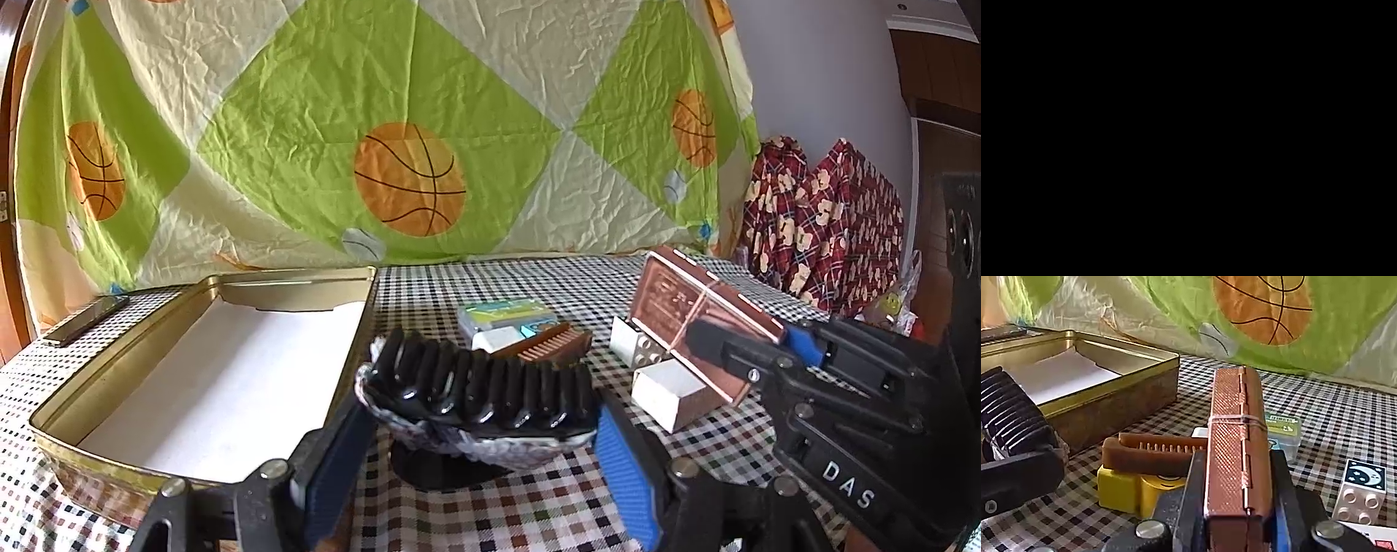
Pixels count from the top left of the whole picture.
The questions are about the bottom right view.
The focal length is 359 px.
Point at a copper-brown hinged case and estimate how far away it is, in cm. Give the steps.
Position in the image: (1235, 474)
Endpoints: (1206, 476), (1271, 476)
Span in pixels = 1271 - 1206 = 65 px
True span ~ 1.8 cm
Depth = focal length * true span / span in pixels = 359 * 1.8 / 65 = 9.9 cm
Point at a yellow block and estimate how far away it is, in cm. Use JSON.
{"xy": [1138, 486], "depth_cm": 20.2}
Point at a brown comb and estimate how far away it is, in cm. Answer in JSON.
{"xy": [1156, 451], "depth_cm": 20.4}
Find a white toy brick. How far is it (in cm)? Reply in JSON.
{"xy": [1360, 498], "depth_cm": 21.7}
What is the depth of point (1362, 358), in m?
0.504
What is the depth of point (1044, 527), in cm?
17.7
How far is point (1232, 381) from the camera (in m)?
0.134
